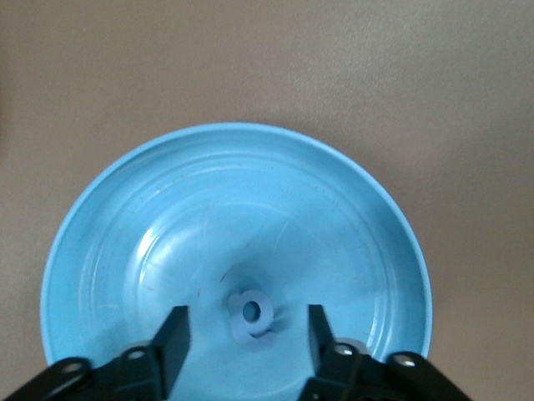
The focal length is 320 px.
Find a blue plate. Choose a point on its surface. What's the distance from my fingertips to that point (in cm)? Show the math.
Where the fingertips would meet: pixel (247, 319), depth: about 16.4 cm
Blue plate: pixel (244, 223), depth: about 17.7 cm
Forward = object depth - fingertip depth = 17.7 - 16.4 = 1.3 cm
Right of the fingertips: about -0.3 cm
Down from the fingertips: about -4.8 cm
Total distance = sqrt(forward^2 + right^2 + down^2) = sqrt(1.3^2 + (-0.3)^2 + (-4.8)^2) = 5.0 cm
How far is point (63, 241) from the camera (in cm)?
16.1
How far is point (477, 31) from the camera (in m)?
0.174
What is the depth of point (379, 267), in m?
0.173
